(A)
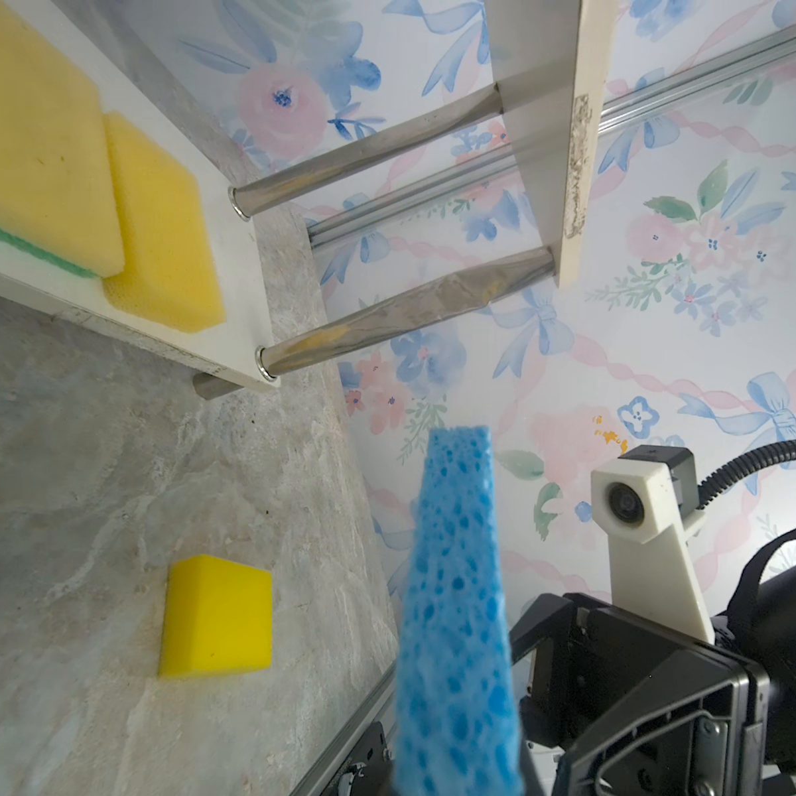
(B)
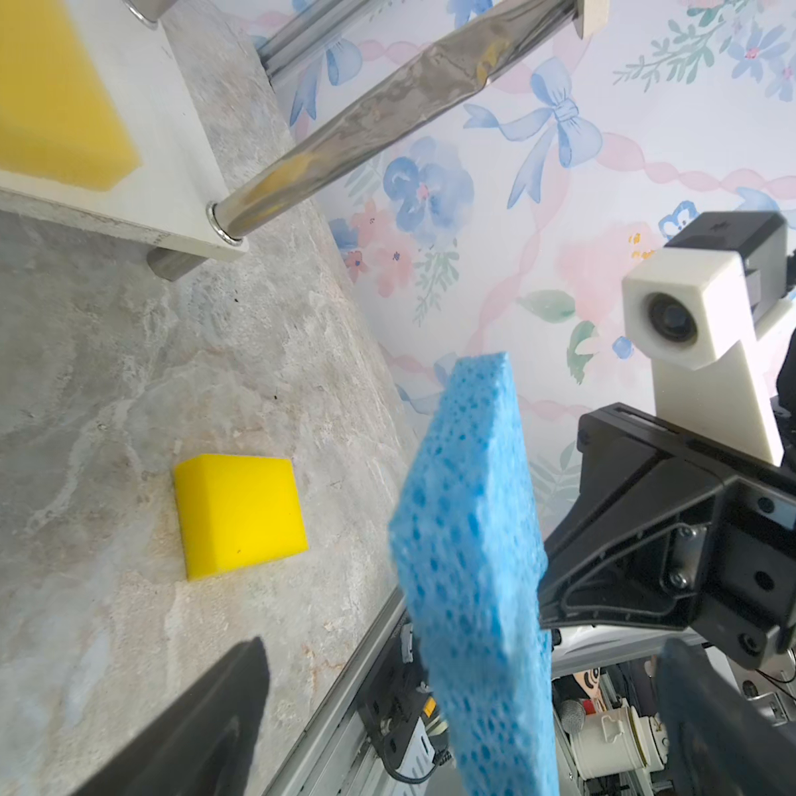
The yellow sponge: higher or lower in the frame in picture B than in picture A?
higher
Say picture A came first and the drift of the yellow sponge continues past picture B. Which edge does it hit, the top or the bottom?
the top
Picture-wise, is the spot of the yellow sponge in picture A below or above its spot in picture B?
below
